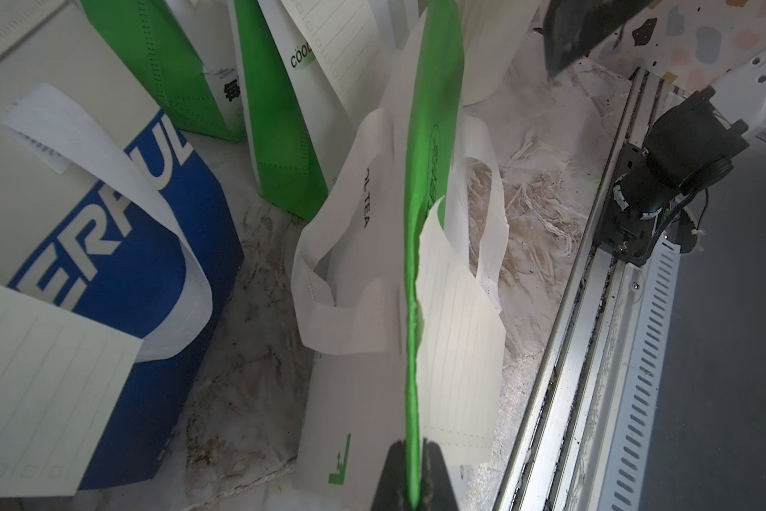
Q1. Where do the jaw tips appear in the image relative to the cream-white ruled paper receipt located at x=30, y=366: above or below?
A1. below

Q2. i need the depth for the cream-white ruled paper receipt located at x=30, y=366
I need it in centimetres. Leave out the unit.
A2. 14.6

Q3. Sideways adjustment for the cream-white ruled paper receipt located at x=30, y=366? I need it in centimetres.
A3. 16.5 left

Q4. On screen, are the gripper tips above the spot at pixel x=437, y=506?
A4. yes

